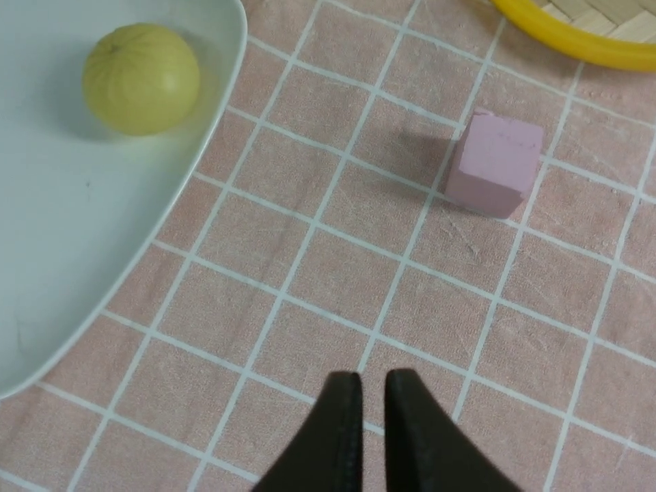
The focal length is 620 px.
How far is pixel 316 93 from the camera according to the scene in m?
0.330

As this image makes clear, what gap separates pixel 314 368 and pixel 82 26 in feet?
0.709

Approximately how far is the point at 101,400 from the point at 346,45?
0.717 feet

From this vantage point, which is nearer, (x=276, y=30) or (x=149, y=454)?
(x=149, y=454)

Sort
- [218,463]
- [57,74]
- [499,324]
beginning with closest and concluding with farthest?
1. [218,463]
2. [499,324]
3. [57,74]

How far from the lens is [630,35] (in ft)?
1.068

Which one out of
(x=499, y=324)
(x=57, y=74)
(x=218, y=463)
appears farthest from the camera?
(x=57, y=74)

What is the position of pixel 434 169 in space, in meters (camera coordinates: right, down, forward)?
(0.055, -0.039, 0.318)

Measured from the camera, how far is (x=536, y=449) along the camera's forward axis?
27.7 cm

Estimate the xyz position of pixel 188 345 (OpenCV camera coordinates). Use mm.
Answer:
(-64, 46, 289)

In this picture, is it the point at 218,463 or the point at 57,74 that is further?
the point at 57,74

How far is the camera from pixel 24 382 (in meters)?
0.259

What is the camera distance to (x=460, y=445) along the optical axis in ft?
0.279

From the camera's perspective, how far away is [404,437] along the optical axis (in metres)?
0.089

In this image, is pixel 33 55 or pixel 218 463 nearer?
pixel 218 463

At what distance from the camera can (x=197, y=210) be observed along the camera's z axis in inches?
12.19

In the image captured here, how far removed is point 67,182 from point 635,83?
0.301 metres

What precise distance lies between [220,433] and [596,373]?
17.6 cm

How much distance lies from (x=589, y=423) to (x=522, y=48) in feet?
0.654

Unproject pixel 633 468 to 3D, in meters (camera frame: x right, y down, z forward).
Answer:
(0.138, 0.100, 0.275)

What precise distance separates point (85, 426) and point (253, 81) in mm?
189

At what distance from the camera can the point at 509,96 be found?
1.086 ft

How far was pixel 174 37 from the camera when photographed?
29.8 cm
